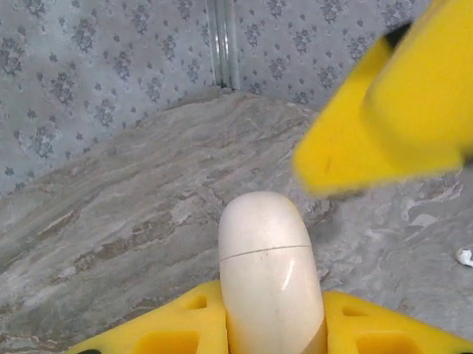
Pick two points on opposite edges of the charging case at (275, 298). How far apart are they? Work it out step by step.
Actual size ≈ 1.9 cm
Edge pixels: (225, 305), (322, 292)
Apparent size = √((322 − 225)² + (305 − 292)²) = 98 px
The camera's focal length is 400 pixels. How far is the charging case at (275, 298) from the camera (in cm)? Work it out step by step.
Distance from the camera = focal length × actual size ÷ apparent size = 400 × 1.9 ÷ 98 = 7.8 cm
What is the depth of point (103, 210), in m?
0.500
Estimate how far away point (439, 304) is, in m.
0.369
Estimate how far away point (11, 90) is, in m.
0.529
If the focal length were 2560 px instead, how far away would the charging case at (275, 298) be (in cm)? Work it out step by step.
Distance from the camera = focal length × actual size ÷ apparent size = 2560 × 1.9 ÷ 98 = 49.6 cm
